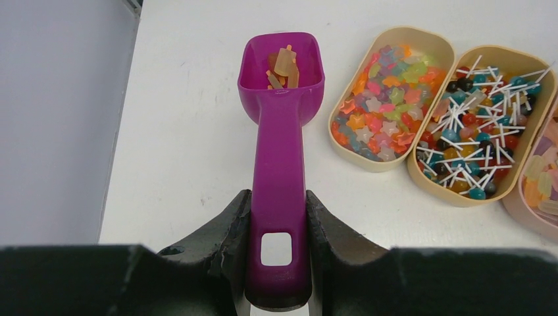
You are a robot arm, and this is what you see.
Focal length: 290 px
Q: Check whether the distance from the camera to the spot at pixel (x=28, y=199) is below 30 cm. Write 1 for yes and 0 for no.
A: 0
